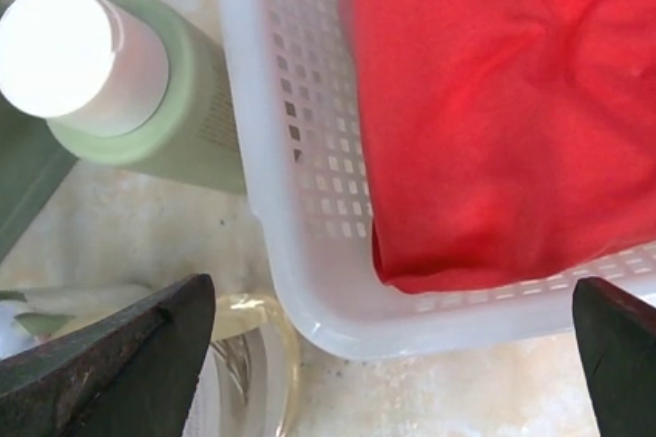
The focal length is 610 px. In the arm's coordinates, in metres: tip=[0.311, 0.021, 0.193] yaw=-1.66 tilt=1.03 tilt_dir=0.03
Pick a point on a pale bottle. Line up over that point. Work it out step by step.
Pale bottle: pixel (116, 88)
Where the gripper would land: (441, 284)
Gap right in the picture ≈ -0.102 m
Gap up in the picture ≈ 0.065 m
Picture right, in the arm's axes = (cos(yaw), sin(yaw)) = (cos(-1.66), sin(-1.66)) = (-0.089, -0.996)
Picture up, in the arm's axes = (-sin(yaw), cos(yaw)) = (0.996, -0.089)
Move = gap right × picture right + gap up × picture up = -0.102 × (-0.089, -0.996) + 0.065 × (0.996, -0.089) = (0.074, 0.096) m
Target = tip + move = (0.311, 0.021) + (0.074, 0.096) = (0.385, 0.117) m
Length of the move = √(0.074² + 0.096²) = 0.121 m
Lined up to begin with (within 0.02 m)? 0.121 ≥ 0.02, so no
